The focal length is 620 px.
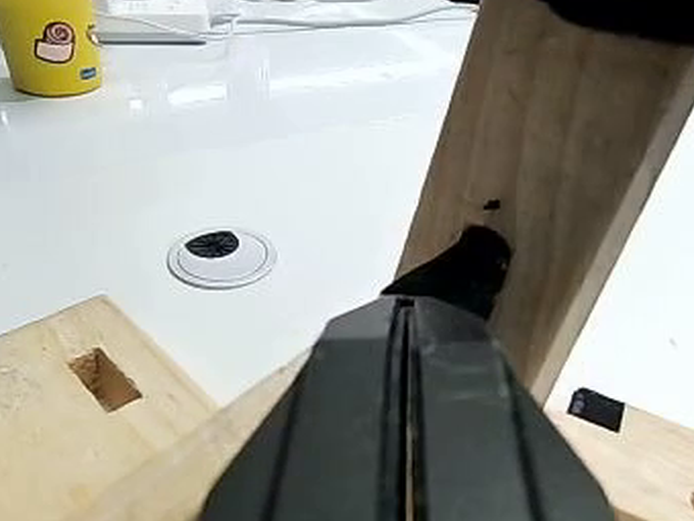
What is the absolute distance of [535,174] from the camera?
12.8 cm

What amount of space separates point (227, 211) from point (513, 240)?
0.278m

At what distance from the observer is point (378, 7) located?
31.83 inches

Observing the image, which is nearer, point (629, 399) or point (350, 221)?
point (629, 399)

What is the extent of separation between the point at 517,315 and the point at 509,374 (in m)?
0.064

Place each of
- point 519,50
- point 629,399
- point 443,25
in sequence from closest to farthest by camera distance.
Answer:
point 519,50 < point 629,399 < point 443,25

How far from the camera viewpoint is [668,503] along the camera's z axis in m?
0.213

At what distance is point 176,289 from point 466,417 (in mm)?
277

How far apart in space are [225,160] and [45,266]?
0.148 metres

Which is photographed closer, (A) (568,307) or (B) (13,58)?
(A) (568,307)

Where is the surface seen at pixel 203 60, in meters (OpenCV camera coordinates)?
(-0.136, -0.191, 0.611)

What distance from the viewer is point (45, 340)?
244mm

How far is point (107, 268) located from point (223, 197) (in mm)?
93

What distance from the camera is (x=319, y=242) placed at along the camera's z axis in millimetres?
366

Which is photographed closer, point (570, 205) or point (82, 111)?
point (570, 205)

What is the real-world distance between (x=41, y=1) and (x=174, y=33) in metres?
0.177

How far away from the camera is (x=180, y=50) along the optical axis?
2.065 ft

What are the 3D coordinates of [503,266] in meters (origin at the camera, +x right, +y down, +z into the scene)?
(0.035, 0.001, 0.134)

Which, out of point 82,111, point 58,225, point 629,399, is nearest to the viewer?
point 629,399

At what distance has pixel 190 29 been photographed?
64.7cm

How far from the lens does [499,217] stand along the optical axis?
13.6cm

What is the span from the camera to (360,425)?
0.068m

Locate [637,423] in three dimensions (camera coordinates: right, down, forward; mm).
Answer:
(120, 68, 245)
